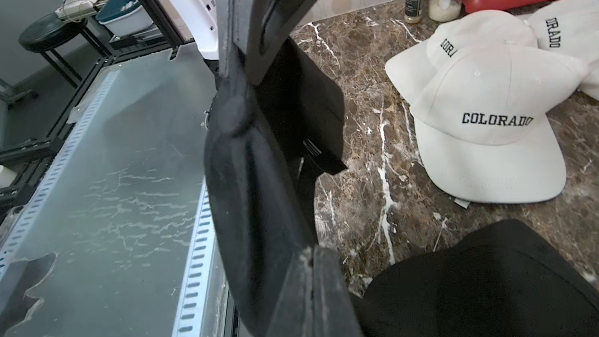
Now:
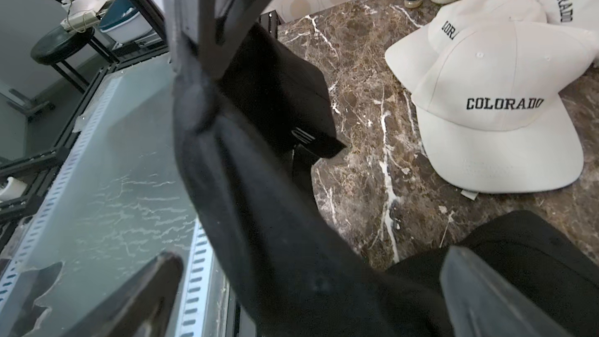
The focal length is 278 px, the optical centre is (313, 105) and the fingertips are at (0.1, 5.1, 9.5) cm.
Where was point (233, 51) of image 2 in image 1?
[270, 61]
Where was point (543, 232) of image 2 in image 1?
[530, 239]
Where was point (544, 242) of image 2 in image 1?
[530, 248]
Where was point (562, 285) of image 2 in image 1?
[546, 286]
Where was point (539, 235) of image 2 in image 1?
[526, 242]
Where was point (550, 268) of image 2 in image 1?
[536, 271]
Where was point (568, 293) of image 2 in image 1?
[551, 293]
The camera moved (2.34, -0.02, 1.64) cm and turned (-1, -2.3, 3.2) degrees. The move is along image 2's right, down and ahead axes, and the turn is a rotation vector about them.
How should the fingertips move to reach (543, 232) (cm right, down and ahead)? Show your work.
In image 1: (530, 239)
Lens distortion: small
With the camera's turn undone = (530, 239) rotated by (1, 2.3, -3.2) degrees = (554, 225)
Disparity in x = 554 - 543 = 11 px
Pixels from centre = 554 - 313 = 241 px
Depth = (focal length * move right - pixels from centre * move ahead) / disparity = (278 * 2.34 - 241 * 1.64) / 11 = (650.52 - 395.24) / 11 = 255.28 / 11 = 23.2 cm
Right of the camera ~ 19.2 cm
Down from the camera ~ 9.9 cm
Offset = (right, down, depth) - fingertips = (19.2, 9.9, 23.2) - (0.1, 5.1, 9.5) = (19.1, 4.8, 13.7) cm
Would closing now pinch that exact spot? no
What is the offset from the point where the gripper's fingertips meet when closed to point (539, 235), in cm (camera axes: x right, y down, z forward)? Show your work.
In image 1: (526, 242)
Lens distortion: small
With the camera's turn undone = (526, 242) rotated by (1, 2.3, -3.2) degrees = (550, 228)
Disparity in x = 550 - 539 = 11 px
Pixels from centre = 550 - 313 = 237 px
Depth = (focal length * move right - pixels from centre * move ahead) / disparity = (278 * 2.34 - 237 * 1.64) / 11 = (650.52 - 388.68) / 11 = 261.84 / 11 = 23.8 cm
Right of the camera ~ 19.4 cm
Down from the camera ~ 10.4 cm
Offset = (right, down, depth) - fingertips = (19.4, 10.4, 23.8) - (0.1, 5.1, 9.5) = (19.3, 5.3, 14.3) cm
Would closing now pinch that exact spot? no
